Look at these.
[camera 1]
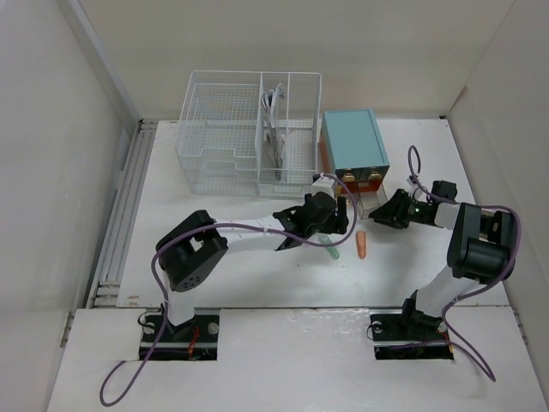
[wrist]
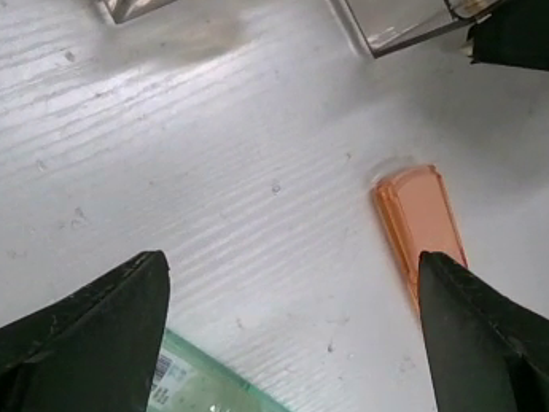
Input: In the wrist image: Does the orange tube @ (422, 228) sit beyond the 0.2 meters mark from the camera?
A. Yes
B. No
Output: A
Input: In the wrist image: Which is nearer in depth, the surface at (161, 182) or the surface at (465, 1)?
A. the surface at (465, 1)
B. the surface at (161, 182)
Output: B
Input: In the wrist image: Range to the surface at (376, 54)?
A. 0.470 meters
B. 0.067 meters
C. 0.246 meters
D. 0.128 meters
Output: C
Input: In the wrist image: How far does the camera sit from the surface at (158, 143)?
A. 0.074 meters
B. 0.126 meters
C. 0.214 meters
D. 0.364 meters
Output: C
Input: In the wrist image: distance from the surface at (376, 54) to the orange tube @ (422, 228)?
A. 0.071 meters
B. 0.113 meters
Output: A
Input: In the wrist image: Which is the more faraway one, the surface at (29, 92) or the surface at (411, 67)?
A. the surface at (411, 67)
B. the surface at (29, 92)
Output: A
